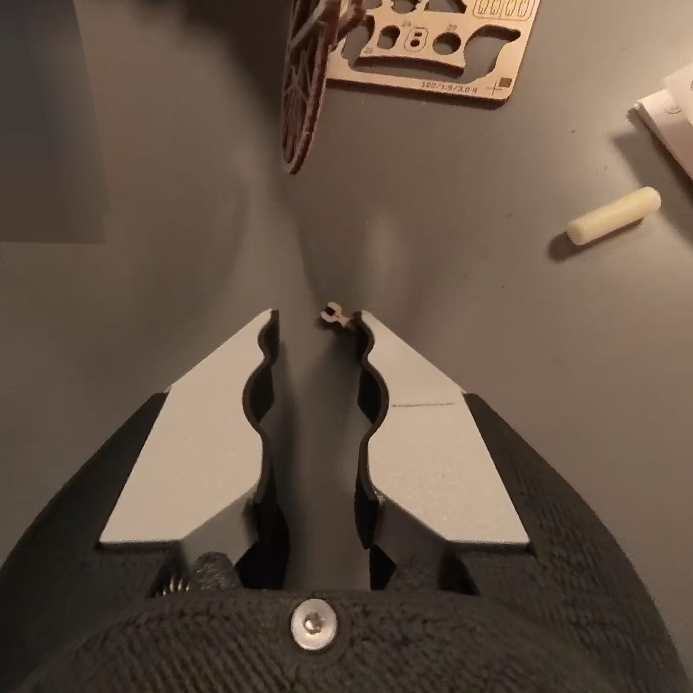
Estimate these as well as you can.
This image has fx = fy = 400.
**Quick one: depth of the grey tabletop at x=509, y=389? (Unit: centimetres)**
The grey tabletop at x=509, y=389 sits about 14.5 centimetres away.

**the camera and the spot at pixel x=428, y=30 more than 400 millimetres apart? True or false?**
False

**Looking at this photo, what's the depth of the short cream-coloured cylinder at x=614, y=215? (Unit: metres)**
It's about 0.145 metres away.

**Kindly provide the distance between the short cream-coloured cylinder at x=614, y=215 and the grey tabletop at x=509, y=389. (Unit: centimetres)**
They're about 7.0 centimetres apart.

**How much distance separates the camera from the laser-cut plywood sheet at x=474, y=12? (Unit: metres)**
It's roughly 0.176 metres from the lens.

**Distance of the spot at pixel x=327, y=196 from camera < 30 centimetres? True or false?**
True

